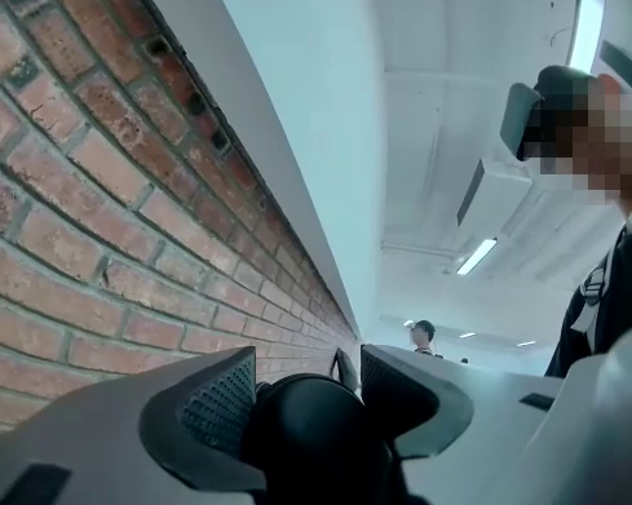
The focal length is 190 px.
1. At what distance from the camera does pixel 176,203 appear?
0.264 m
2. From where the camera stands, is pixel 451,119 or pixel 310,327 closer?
pixel 310,327
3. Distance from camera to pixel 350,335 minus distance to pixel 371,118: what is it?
1.796 m
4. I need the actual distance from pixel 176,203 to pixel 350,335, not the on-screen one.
2.812 m
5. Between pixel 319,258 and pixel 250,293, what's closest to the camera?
pixel 250,293
